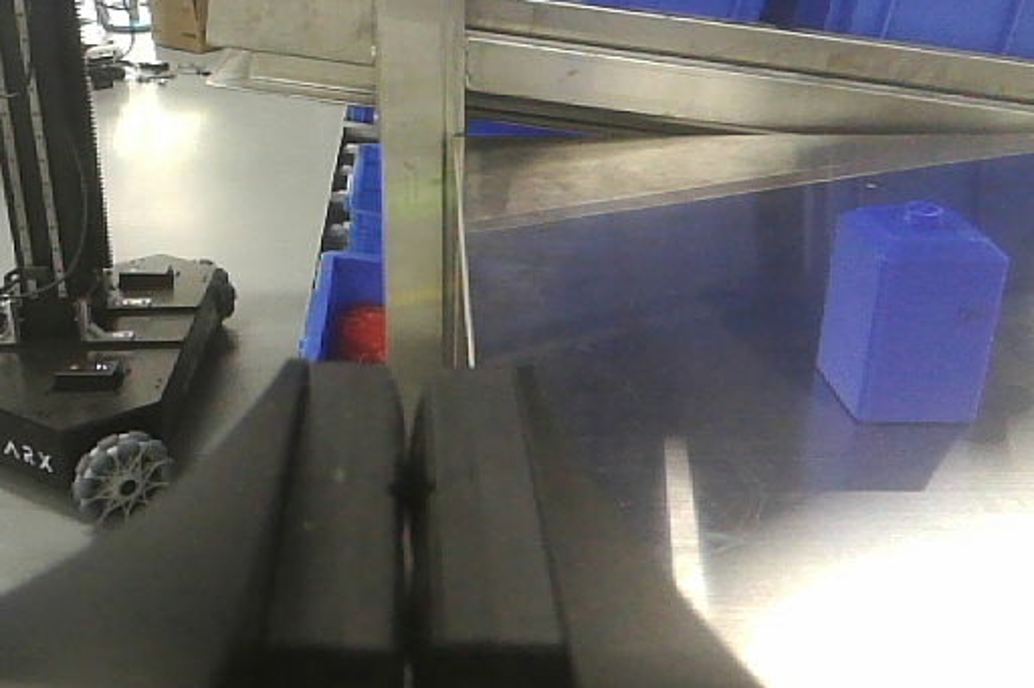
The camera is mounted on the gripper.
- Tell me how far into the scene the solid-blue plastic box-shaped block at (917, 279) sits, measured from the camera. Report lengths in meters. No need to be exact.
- Approximately 0.35 m.
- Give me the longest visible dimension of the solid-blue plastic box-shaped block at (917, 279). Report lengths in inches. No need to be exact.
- Approximately 3 in.
